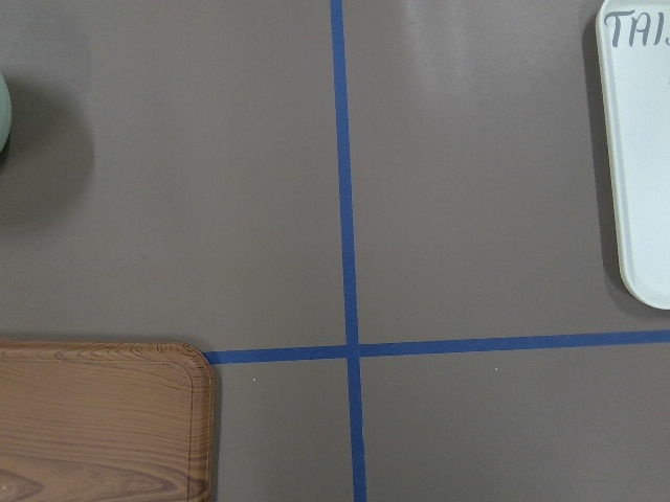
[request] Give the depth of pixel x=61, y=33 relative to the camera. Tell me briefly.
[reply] Somewhere near 40.7 cm.
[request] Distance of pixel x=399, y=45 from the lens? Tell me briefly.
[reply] Pixel x=399, y=45 sits about 40.8 cm away.
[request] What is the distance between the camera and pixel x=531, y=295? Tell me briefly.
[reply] The depth is 39.0 cm.
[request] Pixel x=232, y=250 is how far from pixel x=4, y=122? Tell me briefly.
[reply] I get 19.7 cm.
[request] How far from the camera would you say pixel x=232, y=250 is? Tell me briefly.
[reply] Approximately 39.2 cm.
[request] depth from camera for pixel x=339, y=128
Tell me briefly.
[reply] I'd say 40.1 cm.
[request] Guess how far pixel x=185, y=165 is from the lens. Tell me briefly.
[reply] The depth is 39.8 cm.
